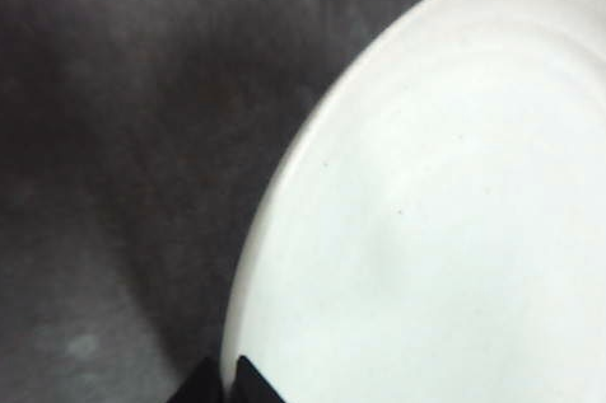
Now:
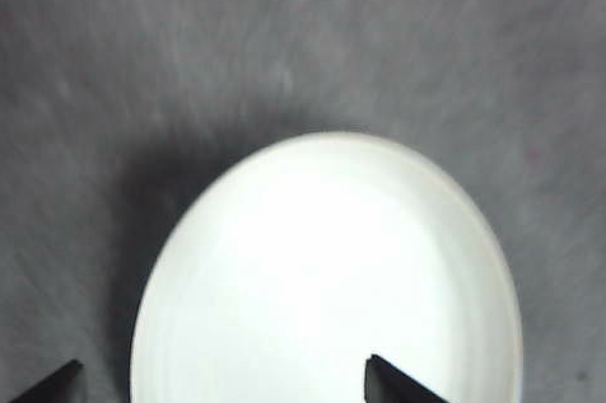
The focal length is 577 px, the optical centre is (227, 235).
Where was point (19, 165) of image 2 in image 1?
[145, 21]
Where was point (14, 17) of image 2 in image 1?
out of view
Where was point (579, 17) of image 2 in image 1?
out of view
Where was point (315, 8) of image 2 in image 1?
out of view
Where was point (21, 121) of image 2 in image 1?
out of view
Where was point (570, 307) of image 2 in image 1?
out of view
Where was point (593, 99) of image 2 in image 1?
out of view
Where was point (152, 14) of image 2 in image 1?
out of view
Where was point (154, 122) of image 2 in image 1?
[307, 2]
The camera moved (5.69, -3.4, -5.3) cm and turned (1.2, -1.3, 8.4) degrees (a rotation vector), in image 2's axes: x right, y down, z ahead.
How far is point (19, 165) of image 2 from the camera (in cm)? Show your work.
Match in image 1: (145, 21)
Lens distortion: small
Without the rotation = (145, 21) rotated by (-1.2, 1.3, -8.4) degrees = (130, 48)
Shift in y = 48 − 165 = -117 px
Pixels from centre = 48 − 235 = -187 px
Depth = (focal length × move down − pixels from centre × move ahead) / shift = (577 × (-3.4) − (-187) × (-5.3)) / (-117) = (-1961.8 − 991.1) / (-117) = -2952.9 / (-117) = 25.2 cm
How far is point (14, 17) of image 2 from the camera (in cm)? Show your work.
Match in image 1: out of view, so can't triangulate
Depth by eye ≈ 25.9 cm
